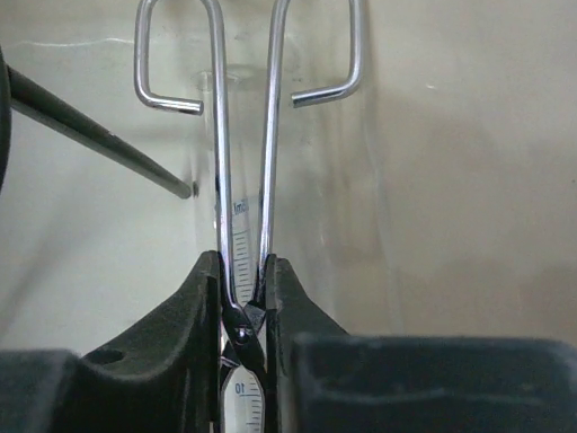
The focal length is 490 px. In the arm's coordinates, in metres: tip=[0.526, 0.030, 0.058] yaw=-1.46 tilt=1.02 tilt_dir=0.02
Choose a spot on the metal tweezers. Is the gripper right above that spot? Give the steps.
Metal tweezers: pixel (242, 318)
Going straight down, the gripper lands at: (239, 272)
Offset right in the image ≈ -0.004 m
Offset up in the image ≈ -0.014 m
Image right, in the arm's axes = (cos(yaw), sin(yaw)) = (cos(-1.46), sin(-1.46)) = (0.111, -0.994)
Image up, in the arm's axes = (-sin(yaw), cos(yaw)) = (0.994, 0.111)
Move = offset right * image right + offset up * image up = -0.004 * (0.111, -0.994) + (-0.014) * (0.994, 0.111) = (-0.014, 0.002) m
New position = tip + move = (0.526, 0.030) + (-0.014, 0.002) = (0.512, 0.032) m
Distance to move = sqrt((-0.014)^2 + 0.002^2) = 0.014 m
Lined up (within 0.02 m)? 0.014 < 0.02, so yes
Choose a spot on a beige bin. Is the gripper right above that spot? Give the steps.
Beige bin: pixel (508, 191)
Going straight down, the gripper lands at: (239, 272)
Offset right in the image ≈ 0.050 m
Offset up in the image ≈ 0.016 m
Image right, in the arm's axes = (cos(yaw), sin(yaw)) = (cos(-1.46), sin(-1.46)) = (0.111, -0.994)
Image up, in the arm's axes = (-sin(yaw), cos(yaw)) = (0.994, 0.111)
Move = offset right * image right + offset up * image up = 0.050 * (0.111, -0.994) + 0.016 * (0.994, 0.111) = (0.021, -0.048) m
New position = tip + move = (0.526, 0.030) + (0.021, -0.048) = (0.547, -0.018) m
Distance to move = sqrt(0.021^2 + (-0.048)^2) = 0.052 m
Lined up (within 0.02 m)? 0.052 >= 0.02, so no
